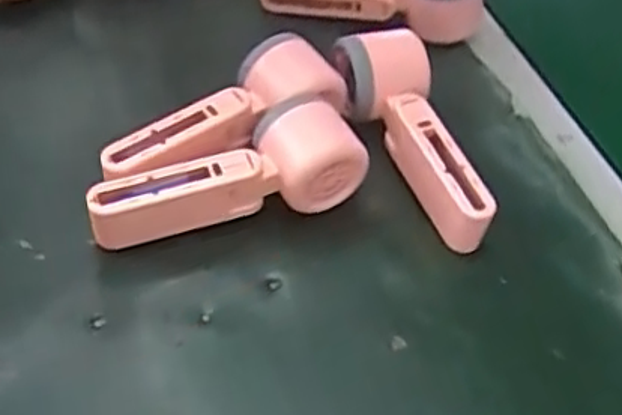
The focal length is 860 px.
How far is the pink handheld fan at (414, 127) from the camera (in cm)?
55.7
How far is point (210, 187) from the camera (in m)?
0.503
